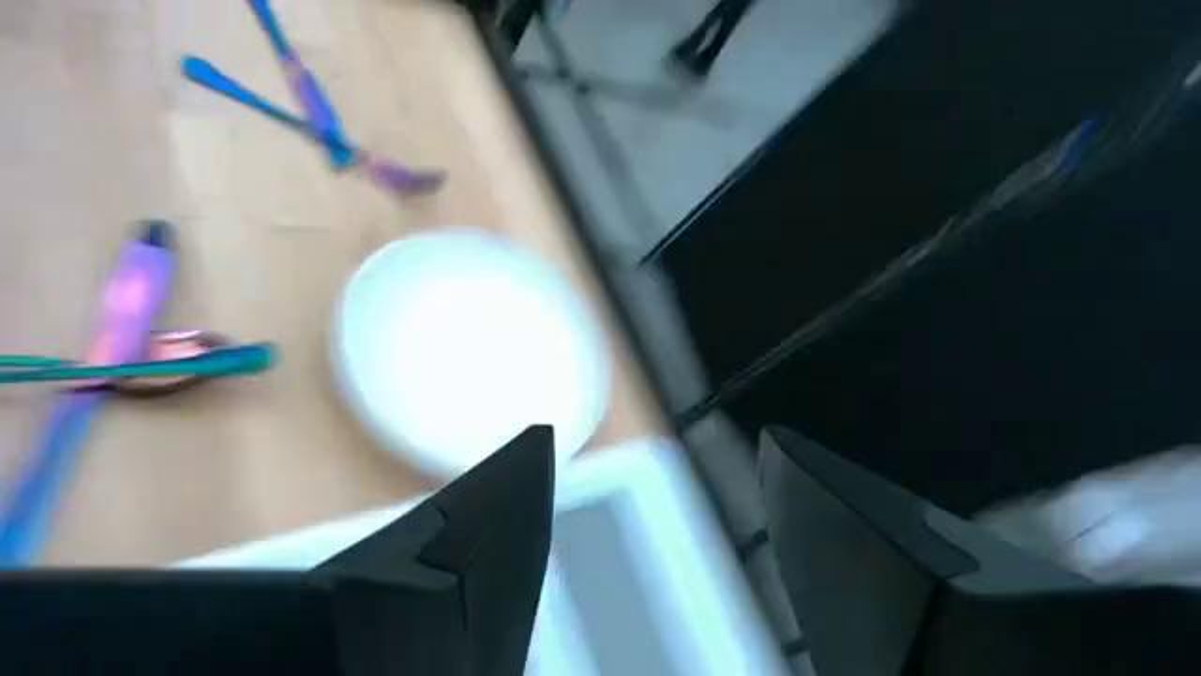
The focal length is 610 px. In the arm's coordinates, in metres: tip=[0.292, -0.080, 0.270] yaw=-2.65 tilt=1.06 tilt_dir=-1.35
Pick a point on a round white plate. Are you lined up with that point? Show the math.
Round white plate: at (470, 338)
Where the gripper would land if lowered straight down: (390, 668)
Offset right in the image ~ 0.011 m
Offset up in the image ~ 0.216 m
Image right, in the arm's axes = (cos(yaw), sin(yaw)) = (cos(-2.65), sin(-2.65)) = (-0.882, -0.472)
Image up, in the arm's axes = (-sin(yaw), cos(yaw)) = (0.472, -0.882)
Move = offset right * image right + offset up * image up = 0.011 * (-0.882, -0.472) + 0.216 * (0.472, -0.882) = (0.092, -0.196) m
New position = tip + move = (0.292, -0.080) + (0.092, -0.196) = (0.384, -0.276) m
Distance to move = sqrt(0.092**2 + (-0.196)**2) = 0.217 m
Lined up (within 0.02 m)? 0.217 >= 0.02, so no
